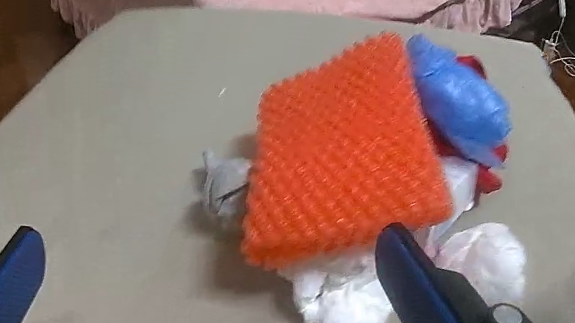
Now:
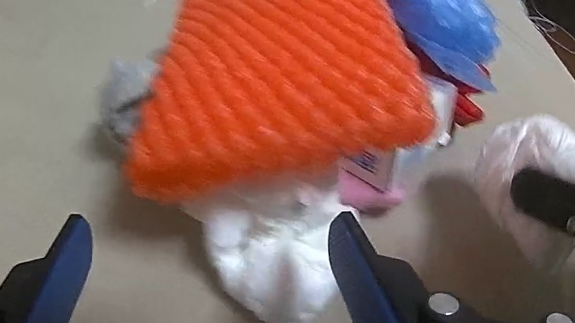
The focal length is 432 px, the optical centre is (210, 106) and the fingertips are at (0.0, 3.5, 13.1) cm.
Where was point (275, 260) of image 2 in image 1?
[344, 304]
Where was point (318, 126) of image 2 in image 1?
[375, 215]
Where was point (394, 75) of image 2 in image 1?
[424, 177]
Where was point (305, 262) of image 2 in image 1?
[365, 305]
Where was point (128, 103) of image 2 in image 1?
[227, 193]
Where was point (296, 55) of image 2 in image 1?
[357, 161]
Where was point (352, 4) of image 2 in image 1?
[395, 116]
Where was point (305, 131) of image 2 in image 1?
[367, 218]
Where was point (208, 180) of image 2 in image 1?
[300, 253]
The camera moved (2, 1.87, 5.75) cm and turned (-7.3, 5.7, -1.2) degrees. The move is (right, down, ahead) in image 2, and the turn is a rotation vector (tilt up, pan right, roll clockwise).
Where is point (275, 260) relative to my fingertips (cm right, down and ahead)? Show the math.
Same point in image 1: (344, 304)
Lens distortion: too large to triangulate
Depth by eye ≈ 14.1 cm
Right of the camera ≈ 2.3 cm
Down from the camera ≈ 5.3 cm
Offset = (right, down, depth) − fingertips = (2.3, 5.3, 14.1) − (0.0, 3.5, 13.1) = (2.3, 1.8, 1.0) cm
Between the fingers? no
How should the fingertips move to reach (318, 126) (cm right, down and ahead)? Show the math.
Same point in image 1: (375, 215)
Lens distortion: too large to triangulate
Depth by eye ≈ 11.5 cm
Right of the camera = (x − centre x) × depth / focal length = (318 − 210) × 11.5 / 432 = 2.9 cm
Down from the camera = (y − centre y) × depth / focal length = (126 − 106) × 11.5 / 432 = 0.5 cm
Offset = (right, down, depth) − fingertips = (2.9, 0.5, 11.5) − (0.0, 3.5, 13.1) = (2.9, -3.0, -1.6) cm
Between the fingers? no
